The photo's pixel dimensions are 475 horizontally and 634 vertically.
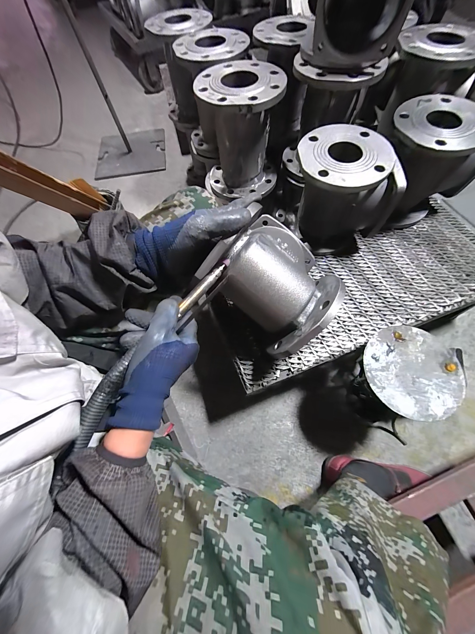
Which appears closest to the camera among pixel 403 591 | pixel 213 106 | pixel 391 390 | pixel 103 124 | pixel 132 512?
pixel 132 512

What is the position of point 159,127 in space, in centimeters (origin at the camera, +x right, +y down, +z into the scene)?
(-42.3, -102.9, 122.4)

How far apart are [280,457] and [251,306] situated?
1.410 feet

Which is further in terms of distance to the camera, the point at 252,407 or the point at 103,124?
the point at 103,124

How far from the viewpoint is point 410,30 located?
52.0 centimetres

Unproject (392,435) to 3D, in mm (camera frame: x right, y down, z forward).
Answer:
(392, 299, 571)

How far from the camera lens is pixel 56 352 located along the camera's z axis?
0.702 ft

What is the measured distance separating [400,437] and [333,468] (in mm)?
198

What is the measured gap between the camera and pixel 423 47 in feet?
1.548

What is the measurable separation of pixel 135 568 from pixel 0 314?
238 mm

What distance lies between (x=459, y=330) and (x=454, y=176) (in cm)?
42.2

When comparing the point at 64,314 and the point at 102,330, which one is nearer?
the point at 64,314

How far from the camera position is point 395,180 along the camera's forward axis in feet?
1.393

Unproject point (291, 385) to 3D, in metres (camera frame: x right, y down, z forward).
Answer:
(0.155, 0.196, 0.643)

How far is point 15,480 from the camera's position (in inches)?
4.98

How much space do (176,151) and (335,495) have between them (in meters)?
1.455

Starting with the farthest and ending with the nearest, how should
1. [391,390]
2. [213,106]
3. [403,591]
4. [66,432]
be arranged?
[213,106] → [391,390] → [403,591] → [66,432]

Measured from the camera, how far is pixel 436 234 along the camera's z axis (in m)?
0.571

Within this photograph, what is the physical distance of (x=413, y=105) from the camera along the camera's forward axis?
1.529ft

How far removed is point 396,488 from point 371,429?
5.43 inches

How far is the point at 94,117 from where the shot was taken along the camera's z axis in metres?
1.814

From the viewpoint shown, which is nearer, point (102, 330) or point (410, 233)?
point (102, 330)

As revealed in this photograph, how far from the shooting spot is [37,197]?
0.615 meters
